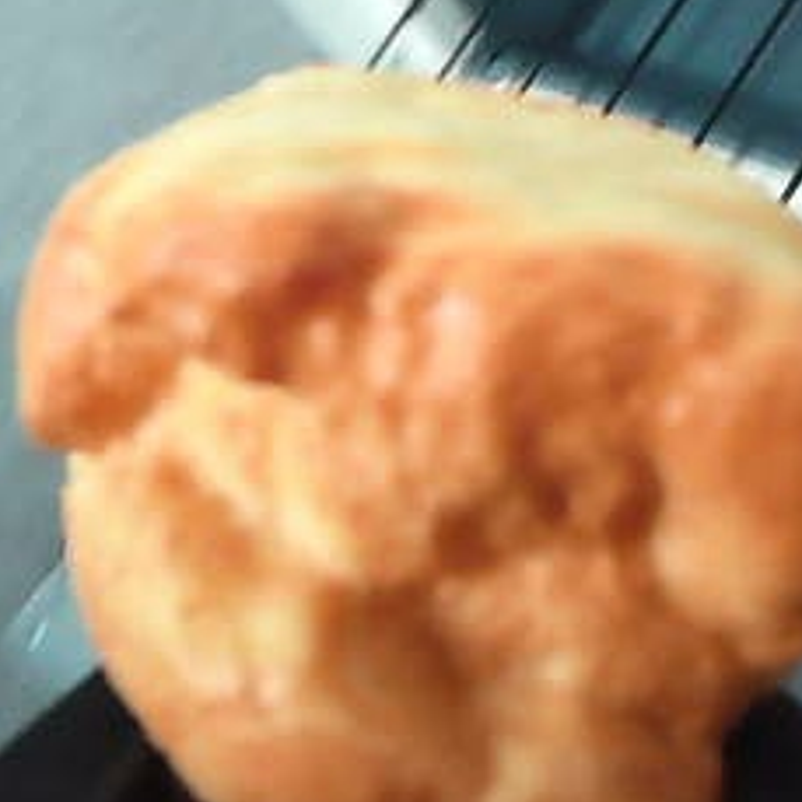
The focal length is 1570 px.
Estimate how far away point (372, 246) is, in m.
0.080
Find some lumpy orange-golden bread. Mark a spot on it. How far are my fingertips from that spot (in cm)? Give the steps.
Where the fingertips would meet: pixel (425, 633), depth ~ 12.3 cm
Lumpy orange-golden bread: pixel (457, 506), depth ~ 7.6 cm
Ahead = object depth - fingertip depth = 7.6 - 12.3 = -4.7 cm
Right of the fingertips ~ 0.1 cm
Down from the fingertips ~ -1.7 cm
Total distance = sqrt(ahead**2 + right**2 + down**2) = sqrt((-4.7)**2 + 0.1**2 + (-1.7)**2) = 5.0 cm
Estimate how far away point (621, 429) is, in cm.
7.8
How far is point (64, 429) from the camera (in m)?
0.083
